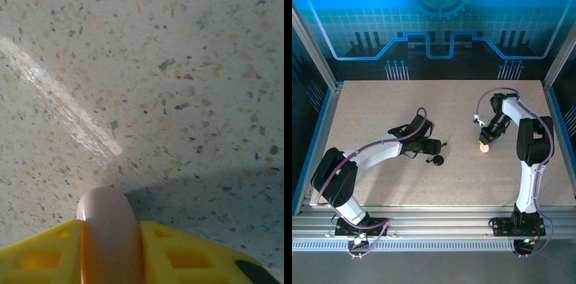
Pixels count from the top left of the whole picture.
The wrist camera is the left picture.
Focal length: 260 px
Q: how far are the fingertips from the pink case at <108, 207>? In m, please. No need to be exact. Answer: 0.01 m
